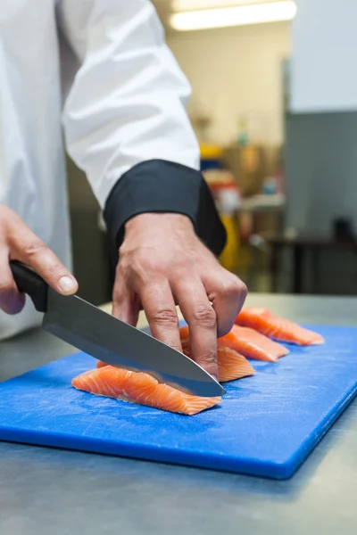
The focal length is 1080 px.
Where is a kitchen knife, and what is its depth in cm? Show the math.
Position in the image: (112, 338)
Edge pixels: (13, 277), (220, 395)
Size in the image = √((220 - 13)² + (395 - 277)²) = 238 px
True size ≈ 22.5 cm
Distance = focal length × true size / size in the image = 1080 × 22.5 / 238 = 102.1 cm
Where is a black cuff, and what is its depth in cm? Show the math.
Position in the image: (164, 199)
Edge pixels: (112, 190), (216, 210)
Size in the image = √((216 - 112)² + (210 - 190)²) = 106 px
True size ≈ 11.5 cm
Distance = focal length × true size / size in the image = 1080 × 11.5 / 106 = 117.2 cm
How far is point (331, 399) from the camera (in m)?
0.95
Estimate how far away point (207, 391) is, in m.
0.94
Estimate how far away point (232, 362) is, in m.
1.05
